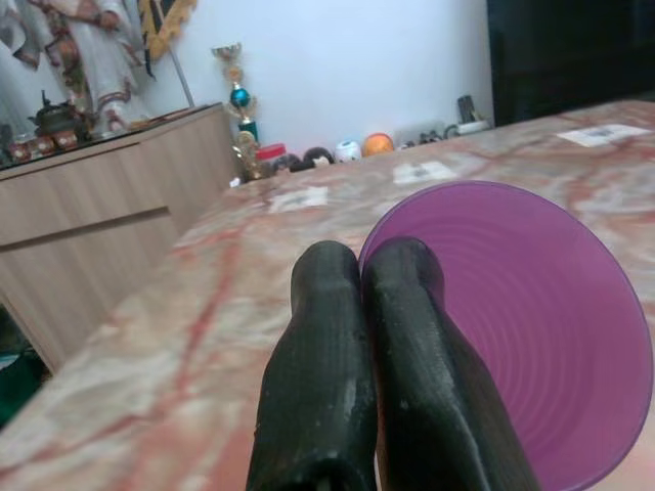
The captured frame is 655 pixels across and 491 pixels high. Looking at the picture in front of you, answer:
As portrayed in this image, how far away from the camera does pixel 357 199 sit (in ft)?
2.130

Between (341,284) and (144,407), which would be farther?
(144,407)

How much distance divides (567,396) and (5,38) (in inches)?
57.10

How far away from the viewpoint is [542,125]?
801mm

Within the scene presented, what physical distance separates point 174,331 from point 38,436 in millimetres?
132

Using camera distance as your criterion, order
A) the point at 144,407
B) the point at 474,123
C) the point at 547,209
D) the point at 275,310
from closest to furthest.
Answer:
1. the point at 547,209
2. the point at 144,407
3. the point at 275,310
4. the point at 474,123

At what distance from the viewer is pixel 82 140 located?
1.028 m

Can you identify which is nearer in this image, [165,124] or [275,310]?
[275,310]

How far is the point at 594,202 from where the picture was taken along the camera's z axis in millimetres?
453

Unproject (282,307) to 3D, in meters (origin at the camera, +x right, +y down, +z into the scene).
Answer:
(-0.047, 0.060, 0.403)

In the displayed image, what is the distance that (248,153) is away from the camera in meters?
1.328

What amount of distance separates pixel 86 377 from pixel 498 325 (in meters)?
0.378

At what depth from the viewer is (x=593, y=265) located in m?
0.111

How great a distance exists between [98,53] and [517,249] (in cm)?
131.0

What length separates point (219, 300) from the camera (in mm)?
448

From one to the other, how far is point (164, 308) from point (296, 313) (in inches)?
16.83

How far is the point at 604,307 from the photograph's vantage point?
0.110 m

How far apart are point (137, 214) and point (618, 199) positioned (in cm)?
91.0

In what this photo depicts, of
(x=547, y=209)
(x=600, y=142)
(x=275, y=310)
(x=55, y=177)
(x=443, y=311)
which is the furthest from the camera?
(x=55, y=177)

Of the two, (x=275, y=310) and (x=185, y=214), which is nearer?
(x=275, y=310)

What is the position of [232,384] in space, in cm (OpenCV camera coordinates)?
(-7.5, 10.6, 31.7)

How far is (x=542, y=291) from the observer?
12.2 centimetres

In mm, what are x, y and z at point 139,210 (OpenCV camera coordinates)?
(-437, -81, 943)
